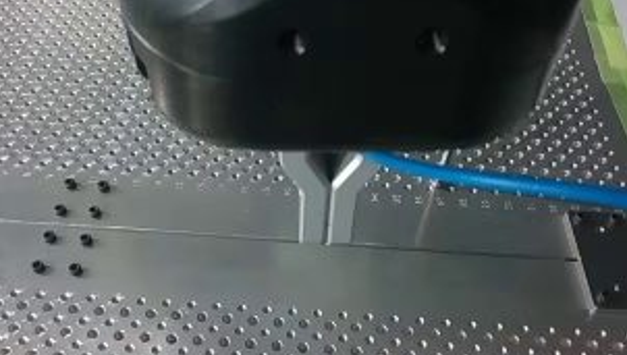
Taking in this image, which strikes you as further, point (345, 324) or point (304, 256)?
point (304, 256)

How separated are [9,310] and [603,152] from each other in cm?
55.6

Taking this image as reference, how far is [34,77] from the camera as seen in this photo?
661 mm

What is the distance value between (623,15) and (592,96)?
17.9 centimetres

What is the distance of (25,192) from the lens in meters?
0.56

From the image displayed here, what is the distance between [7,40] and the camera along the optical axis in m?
0.70

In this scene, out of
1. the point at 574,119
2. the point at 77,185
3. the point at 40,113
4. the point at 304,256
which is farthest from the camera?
the point at 574,119

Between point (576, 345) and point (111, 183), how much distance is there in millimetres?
411

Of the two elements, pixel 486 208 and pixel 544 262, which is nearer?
pixel 544 262

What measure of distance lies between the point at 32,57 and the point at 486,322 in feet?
1.77

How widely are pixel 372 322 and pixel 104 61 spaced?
1.357ft

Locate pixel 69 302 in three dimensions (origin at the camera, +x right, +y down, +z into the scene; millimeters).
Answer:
(-191, 98, 484)

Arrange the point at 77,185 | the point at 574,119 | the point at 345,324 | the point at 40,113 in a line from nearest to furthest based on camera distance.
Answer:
1. the point at 345,324
2. the point at 77,185
3. the point at 40,113
4. the point at 574,119

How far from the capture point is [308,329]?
48.3 centimetres

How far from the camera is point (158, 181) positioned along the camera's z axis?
57.4cm

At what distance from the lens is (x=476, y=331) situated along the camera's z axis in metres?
0.49

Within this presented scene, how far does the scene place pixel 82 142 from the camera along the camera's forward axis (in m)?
0.60

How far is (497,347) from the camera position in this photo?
1.588ft

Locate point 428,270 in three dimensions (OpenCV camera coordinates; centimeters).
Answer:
(9.5, 7.8, 52.7)

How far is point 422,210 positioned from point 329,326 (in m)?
0.15

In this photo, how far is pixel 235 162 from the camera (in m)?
0.60

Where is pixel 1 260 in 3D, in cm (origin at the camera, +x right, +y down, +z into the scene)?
(-25.6, 6.8, 50.5)

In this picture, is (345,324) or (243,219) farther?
(243,219)
